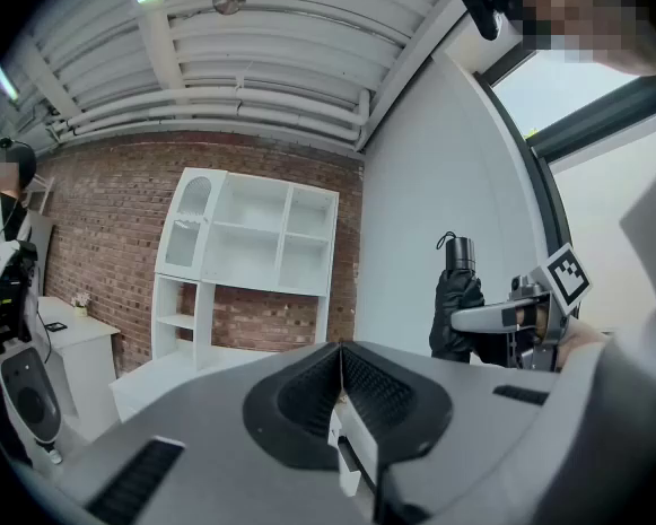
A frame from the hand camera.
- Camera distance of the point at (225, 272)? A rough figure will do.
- 103 centimeters
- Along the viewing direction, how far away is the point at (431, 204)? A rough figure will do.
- 70 centimeters
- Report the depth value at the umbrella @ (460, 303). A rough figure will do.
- 17 centimeters
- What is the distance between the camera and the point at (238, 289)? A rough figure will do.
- 111 centimeters
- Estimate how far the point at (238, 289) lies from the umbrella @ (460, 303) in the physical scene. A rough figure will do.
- 123 centimeters
